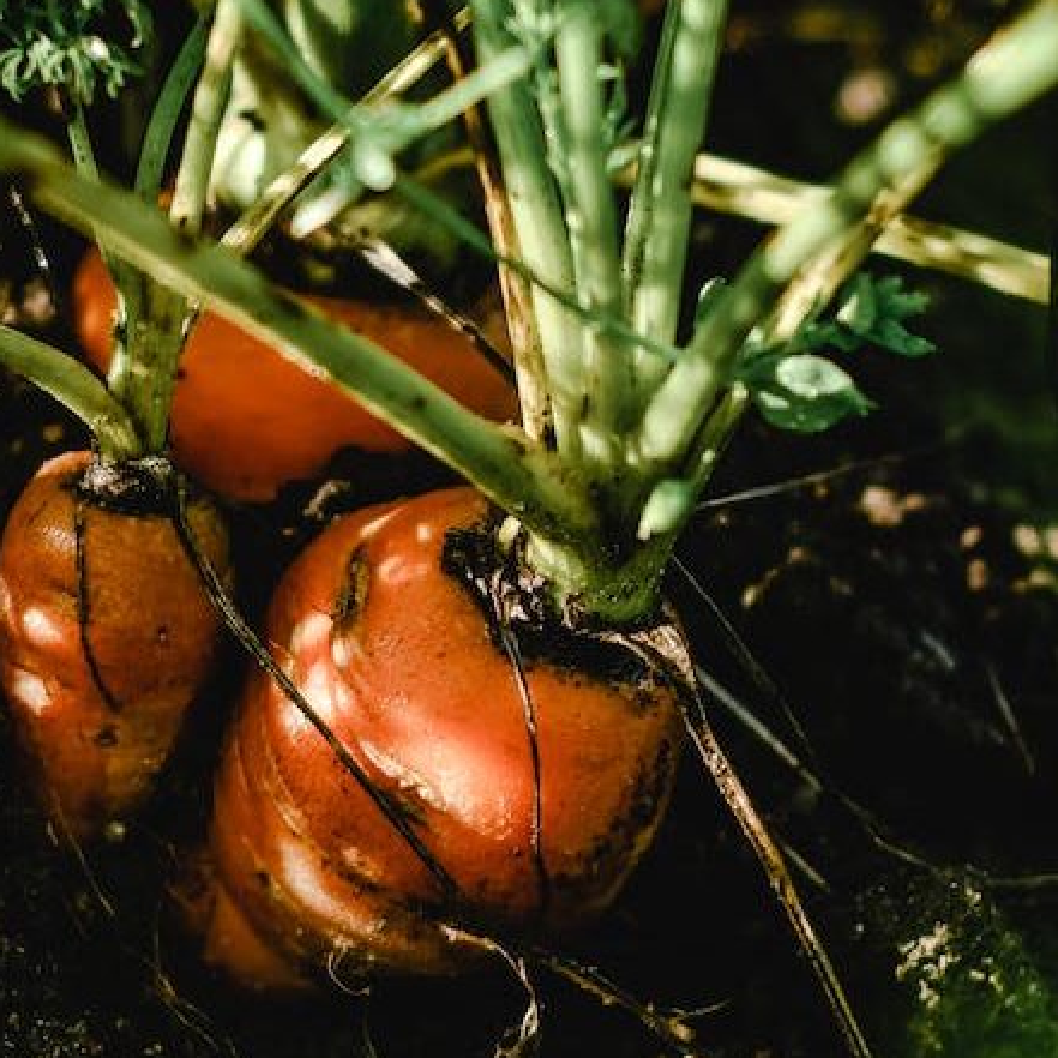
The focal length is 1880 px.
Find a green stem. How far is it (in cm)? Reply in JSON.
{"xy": [975, 260], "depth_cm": 19.1}
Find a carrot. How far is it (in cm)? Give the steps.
Location: (425, 759)
Edges: (238, 980), (540, 605)
Span in the image = √((540 - 238)² + (980 - 605)²) = 481 px
True span ≈ 4.6 cm
Distance = focal length · true span / span in the image = 1880 · 4.6 / 481 = 18.0 cm
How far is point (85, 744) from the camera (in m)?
0.19
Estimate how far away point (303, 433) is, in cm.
20.6
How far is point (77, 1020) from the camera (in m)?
0.19
